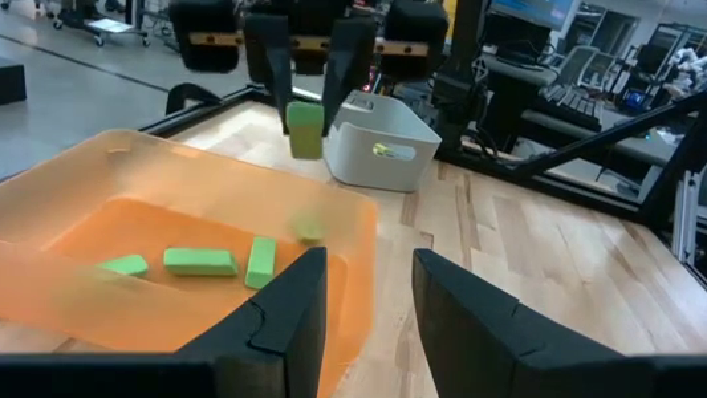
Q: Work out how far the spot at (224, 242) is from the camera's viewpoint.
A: approximately 14.4 inches
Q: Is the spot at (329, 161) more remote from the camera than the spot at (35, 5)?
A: no
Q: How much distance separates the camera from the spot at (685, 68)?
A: approximately 122.1 inches
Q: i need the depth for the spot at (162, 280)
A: approximately 12.1 inches
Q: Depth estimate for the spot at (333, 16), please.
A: approximately 9.7 inches
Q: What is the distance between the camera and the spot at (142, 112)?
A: approximately 86.9 inches
